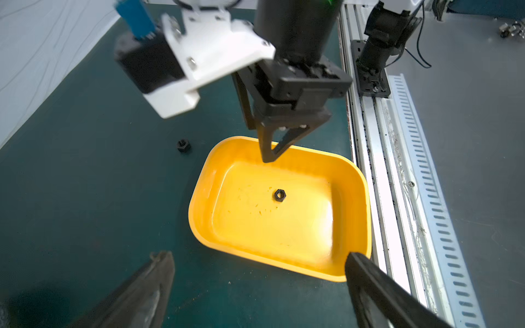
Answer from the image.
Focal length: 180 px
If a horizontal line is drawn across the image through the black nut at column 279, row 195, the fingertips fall below it.
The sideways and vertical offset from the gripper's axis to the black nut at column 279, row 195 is 35 mm right and 110 mm down.
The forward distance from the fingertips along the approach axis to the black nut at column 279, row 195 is 197 mm.
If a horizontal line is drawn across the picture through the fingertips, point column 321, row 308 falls below it.
